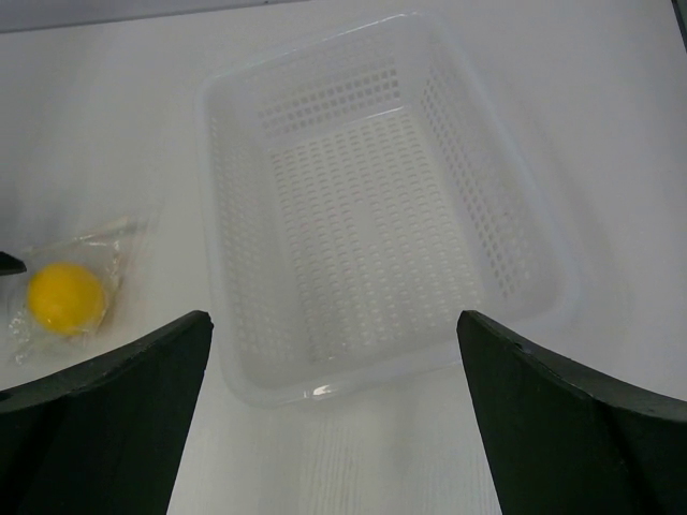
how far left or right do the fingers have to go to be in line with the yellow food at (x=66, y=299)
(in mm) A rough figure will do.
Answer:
left 273 mm
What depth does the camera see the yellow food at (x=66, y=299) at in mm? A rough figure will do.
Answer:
416 mm
